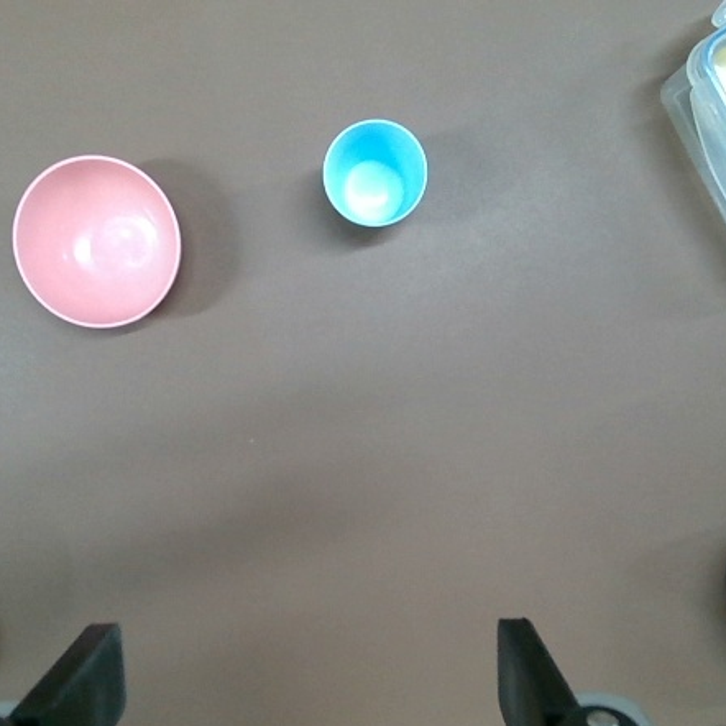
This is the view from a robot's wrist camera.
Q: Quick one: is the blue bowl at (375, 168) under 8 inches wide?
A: yes
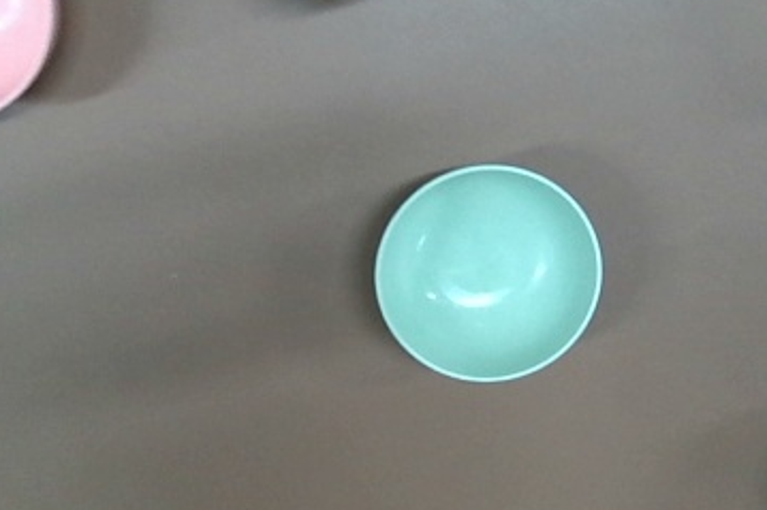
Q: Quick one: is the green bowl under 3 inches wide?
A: no
